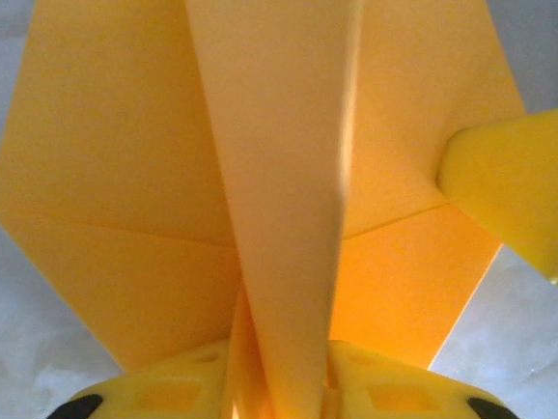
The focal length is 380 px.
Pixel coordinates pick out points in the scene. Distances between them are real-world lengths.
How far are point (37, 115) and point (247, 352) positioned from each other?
6.7 centimetres

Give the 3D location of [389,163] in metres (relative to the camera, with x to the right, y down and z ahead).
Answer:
(0.028, -0.012, 0.096)

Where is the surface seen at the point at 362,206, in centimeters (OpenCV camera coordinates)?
(2.1, -0.1, 9.7)

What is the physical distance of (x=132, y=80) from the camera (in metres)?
0.083

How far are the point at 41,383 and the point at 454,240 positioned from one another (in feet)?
0.362

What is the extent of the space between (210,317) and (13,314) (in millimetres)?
45

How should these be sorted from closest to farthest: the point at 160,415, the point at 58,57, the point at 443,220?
the point at 160,415 < the point at 58,57 < the point at 443,220

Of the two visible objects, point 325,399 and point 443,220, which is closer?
point 325,399

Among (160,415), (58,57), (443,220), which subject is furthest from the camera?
(443,220)

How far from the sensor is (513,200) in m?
0.073

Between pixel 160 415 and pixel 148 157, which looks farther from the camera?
pixel 148 157

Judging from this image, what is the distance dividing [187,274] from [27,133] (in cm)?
4.6

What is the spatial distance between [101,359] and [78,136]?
0.053 meters

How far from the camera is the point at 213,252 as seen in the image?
3.64 inches

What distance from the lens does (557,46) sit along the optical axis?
103 millimetres

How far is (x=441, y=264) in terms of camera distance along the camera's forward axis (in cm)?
10.2

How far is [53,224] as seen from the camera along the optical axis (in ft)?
0.278

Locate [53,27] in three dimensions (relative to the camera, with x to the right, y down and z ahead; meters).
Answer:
(-0.047, -0.038, 0.079)

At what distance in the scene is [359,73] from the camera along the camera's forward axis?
0.092 m

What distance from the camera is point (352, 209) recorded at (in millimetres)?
96

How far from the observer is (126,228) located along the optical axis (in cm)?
8.8

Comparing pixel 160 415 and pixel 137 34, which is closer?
pixel 160 415
